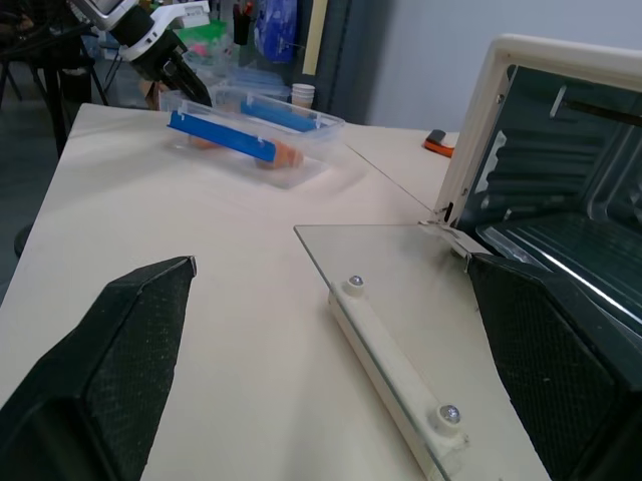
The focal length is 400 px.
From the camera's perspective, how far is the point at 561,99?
32.3cm

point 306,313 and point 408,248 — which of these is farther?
point 408,248

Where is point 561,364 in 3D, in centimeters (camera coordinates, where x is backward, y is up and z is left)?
(-6.6, -2.1, -4.1)

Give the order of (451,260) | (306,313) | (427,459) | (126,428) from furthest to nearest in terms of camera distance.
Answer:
(451,260) → (306,313) → (427,459) → (126,428)

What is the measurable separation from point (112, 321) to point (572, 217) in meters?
0.464

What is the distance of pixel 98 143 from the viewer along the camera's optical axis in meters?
0.449

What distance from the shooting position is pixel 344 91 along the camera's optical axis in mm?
1053

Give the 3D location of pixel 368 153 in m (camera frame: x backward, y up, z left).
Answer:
(-0.602, 0.131, -0.080)

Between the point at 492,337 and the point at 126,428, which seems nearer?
the point at 126,428

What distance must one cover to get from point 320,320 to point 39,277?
183 mm

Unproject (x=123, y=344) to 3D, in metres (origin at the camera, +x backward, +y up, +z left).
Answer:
(-0.065, -0.017, 0.031)

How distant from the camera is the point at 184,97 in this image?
486 millimetres

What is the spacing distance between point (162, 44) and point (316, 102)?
692 millimetres

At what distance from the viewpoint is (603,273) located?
1.045 ft

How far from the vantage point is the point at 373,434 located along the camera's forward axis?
0.196 meters

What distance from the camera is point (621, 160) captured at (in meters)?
0.397

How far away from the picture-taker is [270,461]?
0.584ft

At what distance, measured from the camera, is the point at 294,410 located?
203mm

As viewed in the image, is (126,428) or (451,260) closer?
(126,428)

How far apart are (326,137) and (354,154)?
0.273ft

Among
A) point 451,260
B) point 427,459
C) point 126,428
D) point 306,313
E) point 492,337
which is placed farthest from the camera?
point 451,260

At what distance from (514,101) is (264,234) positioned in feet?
0.762

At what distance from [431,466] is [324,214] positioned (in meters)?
0.272
